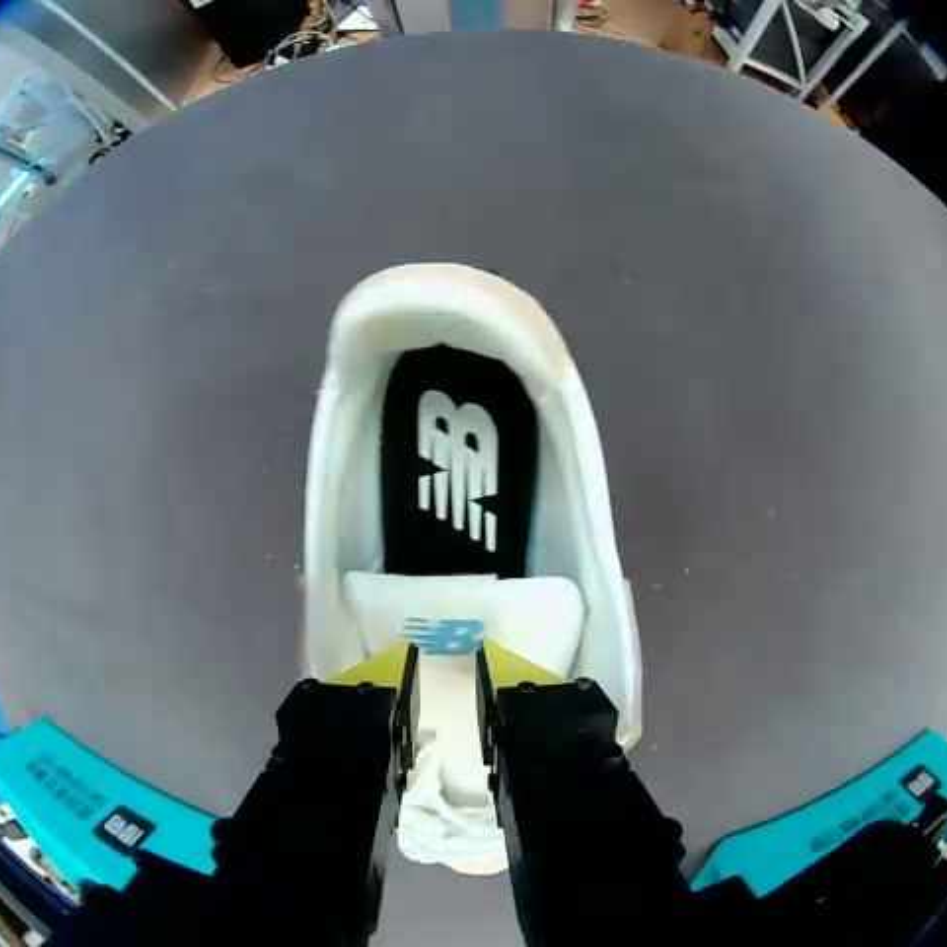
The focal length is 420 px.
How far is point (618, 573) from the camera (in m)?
0.108
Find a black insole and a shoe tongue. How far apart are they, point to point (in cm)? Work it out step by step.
Black insole: pixel (458, 413), depth ≈ 15.0 cm
Shoe tongue: pixel (444, 612), depth ≈ 11.3 cm
Offset in the image plane ≈ 6.2 cm
Depth offset = 15.0 - 11.3 = 3.7 cm
Straight-line distance = sqrt(offset in the image plane^2 + depth offset^2) = sqrt(6.2^2 + 3.7^2) = 7.2 cm
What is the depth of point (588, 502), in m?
0.108
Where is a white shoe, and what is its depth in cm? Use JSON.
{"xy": [458, 527], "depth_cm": 15.5}
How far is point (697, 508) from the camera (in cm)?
18.4
